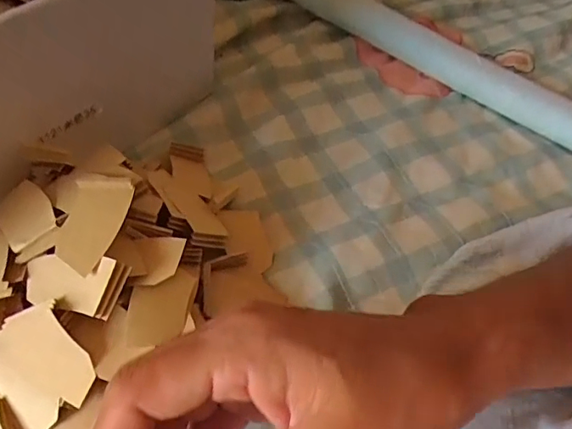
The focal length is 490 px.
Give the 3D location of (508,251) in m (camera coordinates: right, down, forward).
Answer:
(0.131, 0.022, 0.291)

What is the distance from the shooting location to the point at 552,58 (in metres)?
0.42

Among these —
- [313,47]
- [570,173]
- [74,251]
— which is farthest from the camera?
[313,47]

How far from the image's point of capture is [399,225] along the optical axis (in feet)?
1.01

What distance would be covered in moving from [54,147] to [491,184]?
0.27 metres

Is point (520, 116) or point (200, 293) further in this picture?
point (520, 116)

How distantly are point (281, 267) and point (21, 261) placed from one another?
13.1 centimetres

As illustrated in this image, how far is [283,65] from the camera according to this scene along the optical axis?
0.38 meters

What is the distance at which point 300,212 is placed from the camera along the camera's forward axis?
1.019 ft

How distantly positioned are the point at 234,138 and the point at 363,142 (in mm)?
90

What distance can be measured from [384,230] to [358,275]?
0.125ft

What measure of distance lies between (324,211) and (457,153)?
4.29 inches

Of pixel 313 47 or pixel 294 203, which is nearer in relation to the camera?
pixel 294 203

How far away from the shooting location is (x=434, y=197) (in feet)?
1.06

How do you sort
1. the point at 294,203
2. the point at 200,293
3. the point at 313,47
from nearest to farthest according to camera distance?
the point at 200,293 < the point at 294,203 < the point at 313,47

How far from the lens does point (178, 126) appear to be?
0.34 m

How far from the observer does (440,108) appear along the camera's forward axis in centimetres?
37.7

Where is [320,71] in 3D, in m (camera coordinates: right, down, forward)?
(0.027, -0.112, 0.387)

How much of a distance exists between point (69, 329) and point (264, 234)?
117mm

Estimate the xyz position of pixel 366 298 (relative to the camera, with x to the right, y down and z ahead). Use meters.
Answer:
(0.045, 0.047, 0.278)

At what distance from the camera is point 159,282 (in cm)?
23.1

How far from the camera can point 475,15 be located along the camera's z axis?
45.1 cm

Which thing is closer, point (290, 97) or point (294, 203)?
point (294, 203)
